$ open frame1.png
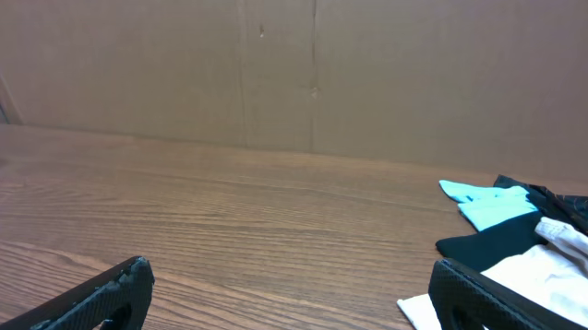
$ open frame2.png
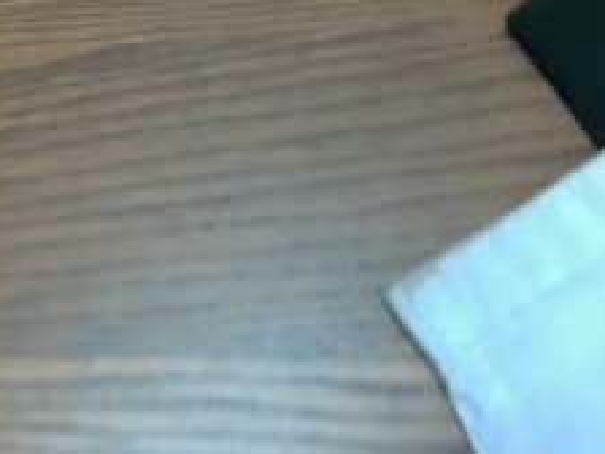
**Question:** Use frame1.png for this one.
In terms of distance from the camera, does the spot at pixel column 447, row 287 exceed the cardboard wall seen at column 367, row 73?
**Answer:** no

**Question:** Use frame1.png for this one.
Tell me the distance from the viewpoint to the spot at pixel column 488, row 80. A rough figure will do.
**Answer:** It's 20 inches away.

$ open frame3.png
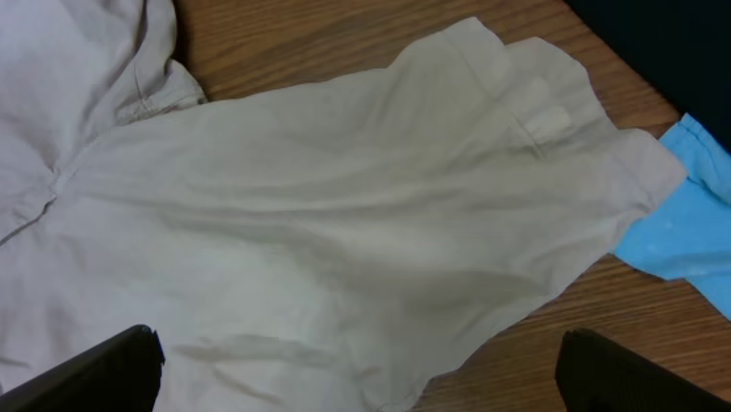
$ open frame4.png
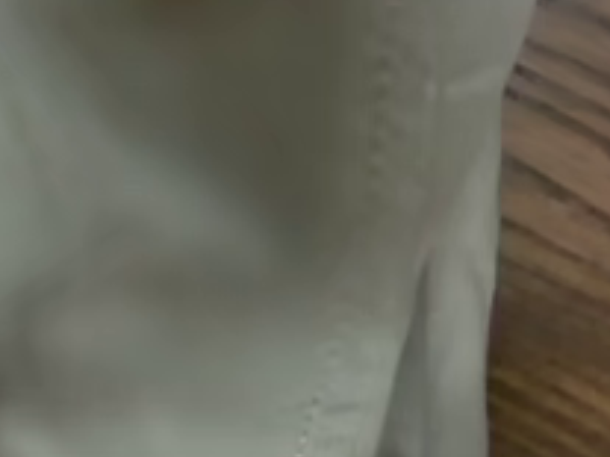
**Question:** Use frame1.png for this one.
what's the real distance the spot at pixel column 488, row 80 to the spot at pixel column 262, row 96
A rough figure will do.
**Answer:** roughly 16 inches

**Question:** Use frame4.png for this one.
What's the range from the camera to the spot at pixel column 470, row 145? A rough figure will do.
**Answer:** I'd estimate 6 inches.

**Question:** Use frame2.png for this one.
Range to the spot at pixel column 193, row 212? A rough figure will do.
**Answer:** It's about 12 inches away.

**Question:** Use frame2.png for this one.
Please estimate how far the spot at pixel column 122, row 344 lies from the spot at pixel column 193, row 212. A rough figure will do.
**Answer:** About 2 inches apart.

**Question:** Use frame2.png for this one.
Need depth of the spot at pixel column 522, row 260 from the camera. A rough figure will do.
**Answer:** It's 12 inches away.

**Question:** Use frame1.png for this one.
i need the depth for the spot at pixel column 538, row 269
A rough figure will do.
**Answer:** I'd estimate 12 inches.

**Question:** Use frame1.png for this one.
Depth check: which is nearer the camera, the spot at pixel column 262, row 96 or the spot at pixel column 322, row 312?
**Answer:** It looks like the spot at pixel column 322, row 312 is nearer.

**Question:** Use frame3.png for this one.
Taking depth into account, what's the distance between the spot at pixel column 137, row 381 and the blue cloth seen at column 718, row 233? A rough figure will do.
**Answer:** Around 12 inches.

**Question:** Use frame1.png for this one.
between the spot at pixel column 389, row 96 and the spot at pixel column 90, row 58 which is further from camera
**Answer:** The spot at pixel column 90, row 58 sits farther back.

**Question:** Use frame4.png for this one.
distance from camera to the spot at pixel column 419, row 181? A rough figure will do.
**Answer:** About 6 inches.

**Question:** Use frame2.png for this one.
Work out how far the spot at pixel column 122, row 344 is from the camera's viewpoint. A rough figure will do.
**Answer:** Approximately 11 inches.

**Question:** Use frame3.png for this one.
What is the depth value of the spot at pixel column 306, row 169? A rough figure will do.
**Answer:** Its depth is about 12 inches.

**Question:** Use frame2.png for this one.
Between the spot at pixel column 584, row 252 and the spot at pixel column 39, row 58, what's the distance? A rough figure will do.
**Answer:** Roughly 8 inches.

